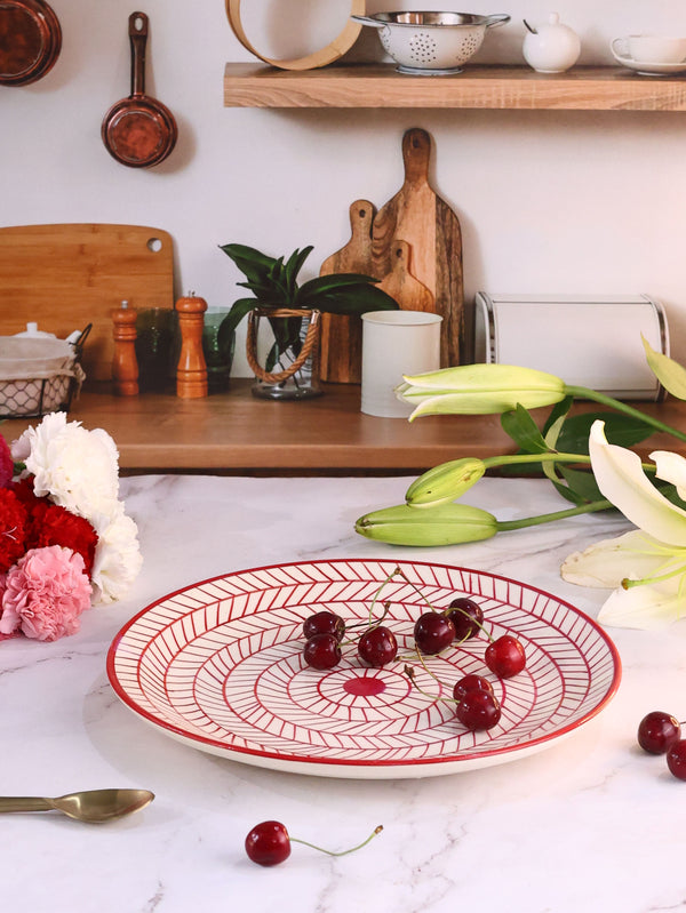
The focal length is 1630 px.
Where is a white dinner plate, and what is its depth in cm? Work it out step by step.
Position in the image: (355, 706)
Endpoints: (108, 665), (619, 675)
Apparent size = √((619 - 108)² + (675 - 665)²) = 511 px
True size ≈ 31.5 cm
Depth = focal length · true size / apparent size = 1630 · 31.5 / 511 = 100.5 cm
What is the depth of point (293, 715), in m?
0.967
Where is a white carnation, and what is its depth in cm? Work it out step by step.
Position in the image: (71, 465)
Endpoints: (29, 429), (116, 504)
Apparent size = √((116 - 29)² + (504 - 429)²) = 115 px
True size ≈ 7.7 cm
Depth = focal length · true size / apparent size = 1630 · 7.7 / 115 = 109.1 cm
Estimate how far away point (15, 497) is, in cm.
108.0
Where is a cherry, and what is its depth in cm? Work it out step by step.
Position in the image: (280, 842)
Endpoints: (246, 845), (382, 830)
Apparent size = √((382 - 246)² + (845 - 830)²) = 137 px
True size ≈ 7.0 cm
Depth = focal length · true size / apparent size = 1630 · 7.0 / 137 = 83.3 cm
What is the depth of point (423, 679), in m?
1.015
